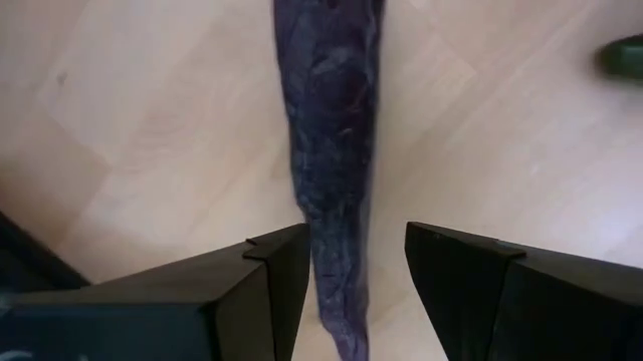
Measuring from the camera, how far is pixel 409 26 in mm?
131

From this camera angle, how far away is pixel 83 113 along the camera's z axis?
0.141 metres

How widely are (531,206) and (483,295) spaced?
0.347 feet

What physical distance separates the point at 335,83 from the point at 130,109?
91mm

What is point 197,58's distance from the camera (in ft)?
0.442

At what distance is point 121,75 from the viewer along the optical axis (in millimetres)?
137

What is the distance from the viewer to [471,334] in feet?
0.229

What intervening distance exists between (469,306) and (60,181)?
0.570 ft

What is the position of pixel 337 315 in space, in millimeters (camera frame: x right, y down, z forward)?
(6, 61, 149)

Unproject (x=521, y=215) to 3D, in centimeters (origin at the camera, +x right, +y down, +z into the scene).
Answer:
(9.2, 1.5, 15.0)

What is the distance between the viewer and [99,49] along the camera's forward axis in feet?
0.440

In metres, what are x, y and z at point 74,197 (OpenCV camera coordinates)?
(-0.116, 0.006, 0.150)

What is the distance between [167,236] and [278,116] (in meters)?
0.078

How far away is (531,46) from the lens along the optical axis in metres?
0.133

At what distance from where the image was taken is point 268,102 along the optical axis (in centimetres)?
13.9

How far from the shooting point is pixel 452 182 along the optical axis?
0.147 meters

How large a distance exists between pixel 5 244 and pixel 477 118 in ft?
0.711

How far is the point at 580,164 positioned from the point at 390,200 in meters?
0.086
